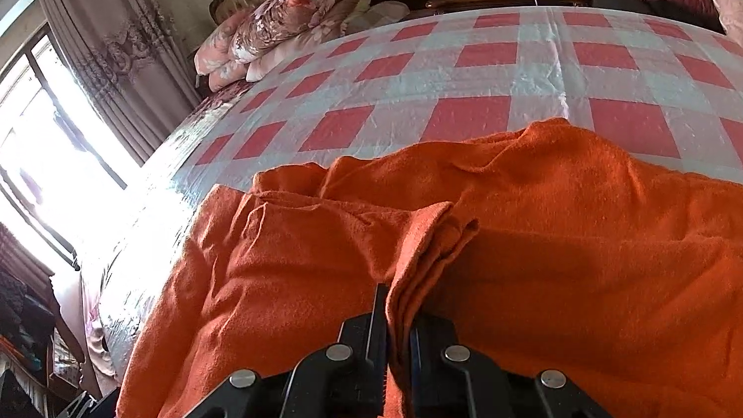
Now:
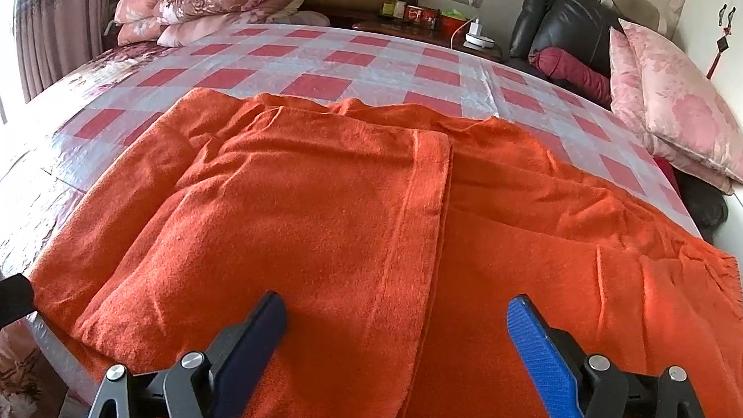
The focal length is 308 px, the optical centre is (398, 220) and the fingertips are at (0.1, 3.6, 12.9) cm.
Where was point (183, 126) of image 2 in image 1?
[198, 236]
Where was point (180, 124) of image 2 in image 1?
[196, 233]
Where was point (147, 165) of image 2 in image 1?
[175, 292]
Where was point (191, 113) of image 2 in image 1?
[203, 219]
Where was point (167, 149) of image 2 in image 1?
[187, 272]
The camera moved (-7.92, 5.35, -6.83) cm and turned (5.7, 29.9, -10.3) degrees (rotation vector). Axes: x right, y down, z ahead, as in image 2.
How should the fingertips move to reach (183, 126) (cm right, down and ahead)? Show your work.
Same point in image 1: (198, 236)
Lens distortion: noticeable, but triangulation still works here
Without the rotation = (198, 236) rotated by (-5.7, -29.9, 10.3) degrees = (-209, 204)
Parallax in x = -209 - 183 = -392 px
Pixels from centre = -209 - 398 = -607 px
Depth = (focal length * move right - pixels from centre * move ahead) / parallax = (308 * (-7.92) - (-607) * (-6.83)) / (-392) = (-2439.36 - 4145.81) / (-392) = -6585.17 / (-392) = 16.8 cm
Right of the camera: about -15.1 cm
Down from the camera: about -6.5 cm
Offset = (right, down, depth) - fingertips = (-15.1, -6.5, 16.8) - (0.1, 3.6, 12.9) = (-15.2, -10.1, 3.9) cm
Would closing now pinch that exact spot? no
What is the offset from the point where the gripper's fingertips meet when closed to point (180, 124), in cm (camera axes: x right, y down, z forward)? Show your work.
Same point in image 1: (196, 233)
Lens distortion: noticeable, but triangulation still works here
Without the rotation = (196, 233) rotated by (-5.7, -29.9, 10.3) degrees = (-214, 198)
Parallax in x = -214 - 180 = -394 px
Pixels from centre = -214 - 398 = -612 px
Depth = (focal length * move right - pixels from centre * move ahead) / parallax = (308 * (-7.92) - (-612) * (-6.83)) / (-394) = (-2439.36 - 4179.96) / (-394) = -6619.32 / (-394) = 16.8 cm
Right of the camera: about -15.4 cm
Down from the camera: about -6.8 cm
Offset = (right, down, depth) - fingertips = (-15.4, -6.8, 16.8) - (0.1, 3.6, 12.9) = (-15.5, -10.4, 3.9) cm
Would closing now pinch that exact spot? no
